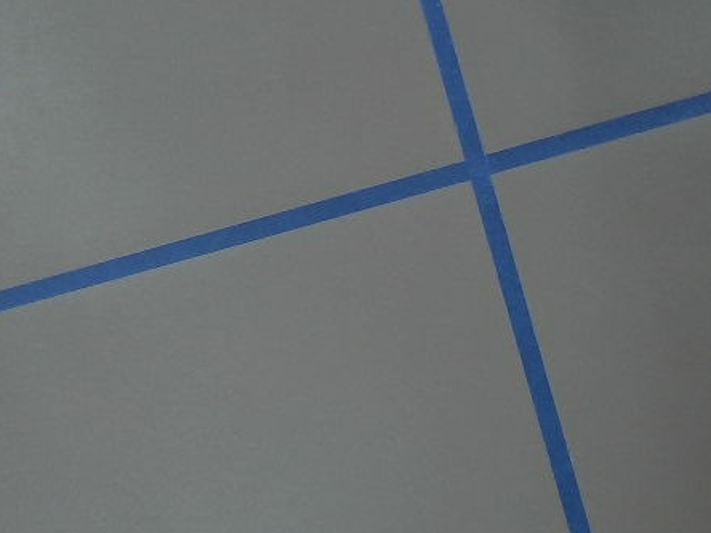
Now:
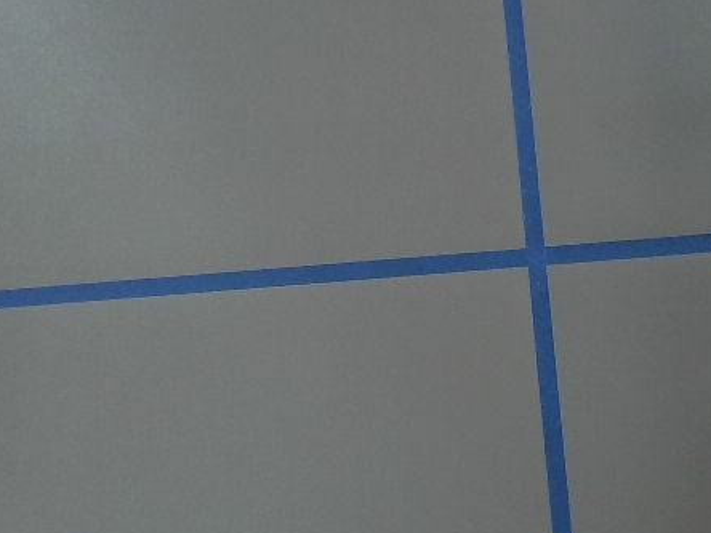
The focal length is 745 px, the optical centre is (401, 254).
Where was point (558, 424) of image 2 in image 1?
[533, 343]
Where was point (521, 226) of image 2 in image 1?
[455, 138]
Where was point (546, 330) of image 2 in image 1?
[503, 245]
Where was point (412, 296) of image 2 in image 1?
[352, 237]
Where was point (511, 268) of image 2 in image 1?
[453, 185]
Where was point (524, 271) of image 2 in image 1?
[467, 186]
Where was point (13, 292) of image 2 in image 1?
out of view
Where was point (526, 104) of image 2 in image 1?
[436, 2]
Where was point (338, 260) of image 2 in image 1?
[265, 213]
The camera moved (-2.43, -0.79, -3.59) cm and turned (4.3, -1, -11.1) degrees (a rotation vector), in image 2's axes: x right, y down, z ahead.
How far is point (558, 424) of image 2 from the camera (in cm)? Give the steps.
In image 1: (533, 343)
Lens distortion: small
Corrected for the turn = (533, 343) rotated by (-4.3, 1, 11.1) degrees = (523, 426)
Disparity in x = 523 - 558 = -35 px
Pixels from centre = 523 - 401 = 122 px
Depth = (focal length · move right - pixels from centre · move ahead) / disparity = (745 · (-2.43) - 122 · (-3.59)) / (-35) = (-1810.35 - (-437.98)) / (-35) = -1372.37 / (-35) = 39.2 cm
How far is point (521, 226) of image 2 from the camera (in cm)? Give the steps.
In image 1: (455, 138)
Lens distortion: small
Corrected for the turn = (455, 138) rotated by (-4.3, 1, 11.1) degrees = (483, 208)
Disparity in x = 483 - 521 = -38 px
Pixels from centre = 483 - 401 = 82 px
Depth = (focal length · move right - pixels from centre · move ahead) / disparity = (745 · (-2.43) - 82 · (-3.59)) / (-38) = (-1810.35 - (-294.38)) / (-38) = -1515.97 / (-38) = 39.9 cm
